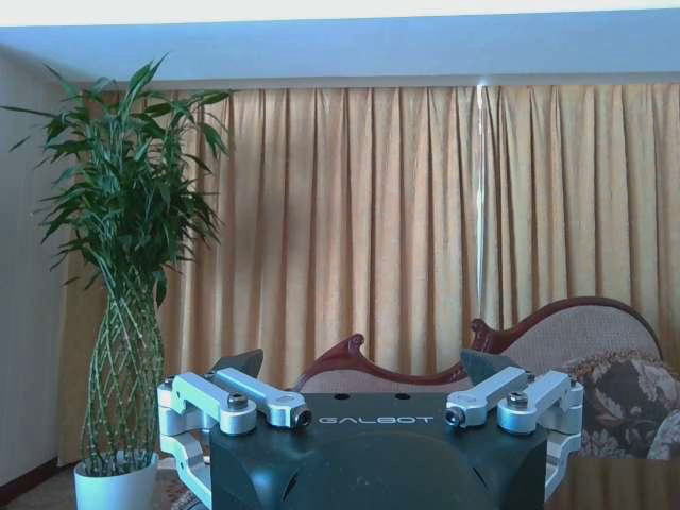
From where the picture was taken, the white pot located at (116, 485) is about 169.0 cm away.
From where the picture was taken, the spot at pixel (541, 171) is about 249.7 cm away.
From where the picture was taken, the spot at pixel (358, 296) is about 246.9 cm away.
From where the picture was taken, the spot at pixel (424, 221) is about 247.6 cm away.
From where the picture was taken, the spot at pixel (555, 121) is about 251.8 cm away.
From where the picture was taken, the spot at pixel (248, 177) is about 255.2 cm away.
